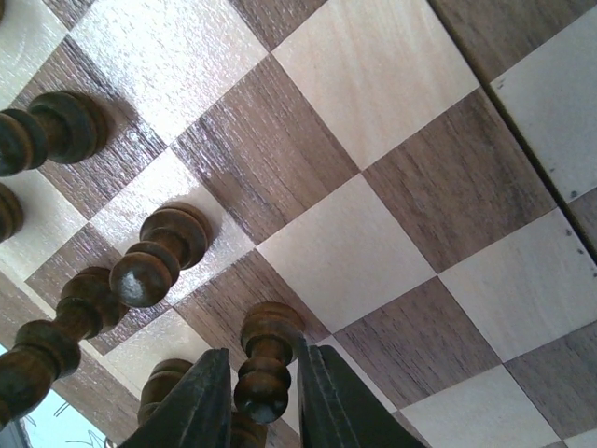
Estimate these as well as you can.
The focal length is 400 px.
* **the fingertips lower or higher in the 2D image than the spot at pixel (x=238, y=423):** higher
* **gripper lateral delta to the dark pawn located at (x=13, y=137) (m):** left 0.044
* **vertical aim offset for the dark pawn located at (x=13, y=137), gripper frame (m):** up 0.056
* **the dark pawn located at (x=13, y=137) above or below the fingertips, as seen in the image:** above
